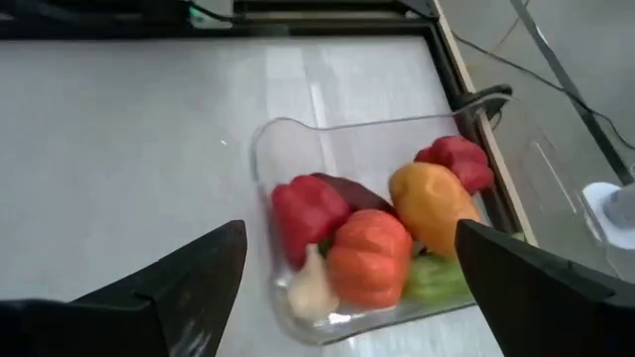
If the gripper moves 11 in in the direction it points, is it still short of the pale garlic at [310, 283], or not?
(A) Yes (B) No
B
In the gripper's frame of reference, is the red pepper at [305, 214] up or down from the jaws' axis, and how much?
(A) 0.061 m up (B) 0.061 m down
B
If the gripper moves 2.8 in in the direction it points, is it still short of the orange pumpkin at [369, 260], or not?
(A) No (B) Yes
B
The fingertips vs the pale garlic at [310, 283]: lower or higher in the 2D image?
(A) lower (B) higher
B
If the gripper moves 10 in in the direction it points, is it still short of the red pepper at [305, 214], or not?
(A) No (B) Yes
A
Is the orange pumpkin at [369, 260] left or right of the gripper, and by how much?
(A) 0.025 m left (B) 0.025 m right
B
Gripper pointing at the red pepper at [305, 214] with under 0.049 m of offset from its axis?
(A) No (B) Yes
A
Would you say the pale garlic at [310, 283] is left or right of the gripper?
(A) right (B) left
B
